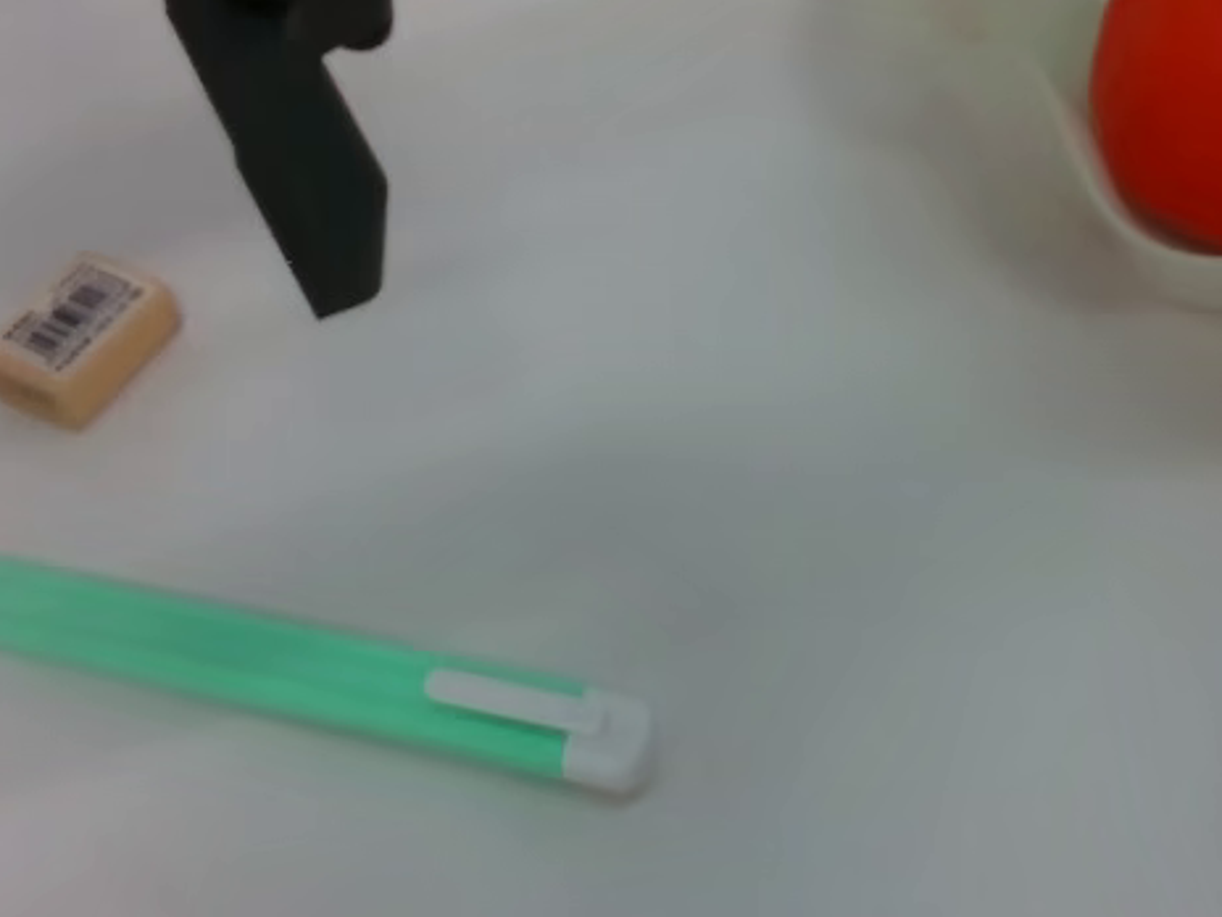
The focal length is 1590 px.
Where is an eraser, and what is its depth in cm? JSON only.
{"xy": [69, 357], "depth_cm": 29.8}
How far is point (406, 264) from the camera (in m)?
0.329
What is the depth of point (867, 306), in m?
0.323
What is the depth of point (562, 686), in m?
0.264
